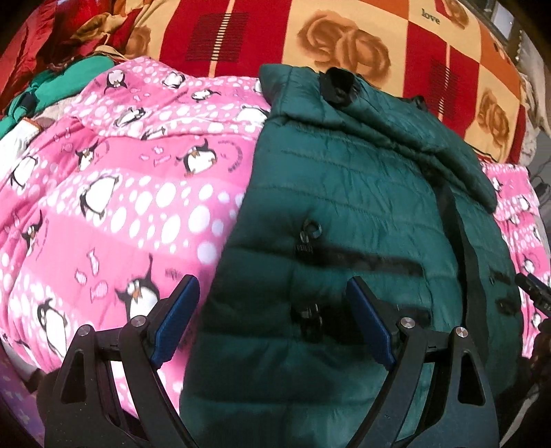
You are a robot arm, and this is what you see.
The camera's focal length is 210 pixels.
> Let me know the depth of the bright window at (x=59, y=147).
This image doesn't seem to have a bright window in it.
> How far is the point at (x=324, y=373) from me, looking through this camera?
Roughly 10 cm.
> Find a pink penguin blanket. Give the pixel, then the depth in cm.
(x=121, y=193), 16 cm
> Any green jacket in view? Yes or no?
Yes.
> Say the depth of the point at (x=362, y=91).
Roughly 18 cm.
